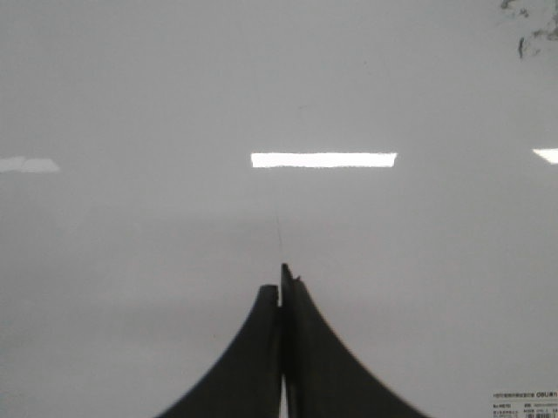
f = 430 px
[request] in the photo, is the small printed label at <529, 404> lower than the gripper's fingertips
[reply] yes
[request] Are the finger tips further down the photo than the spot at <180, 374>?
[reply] no
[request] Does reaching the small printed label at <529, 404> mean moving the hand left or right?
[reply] right
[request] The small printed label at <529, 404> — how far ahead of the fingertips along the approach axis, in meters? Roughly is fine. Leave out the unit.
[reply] 0.14
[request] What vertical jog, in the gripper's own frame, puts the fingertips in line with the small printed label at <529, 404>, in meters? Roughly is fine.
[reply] 0.18 down
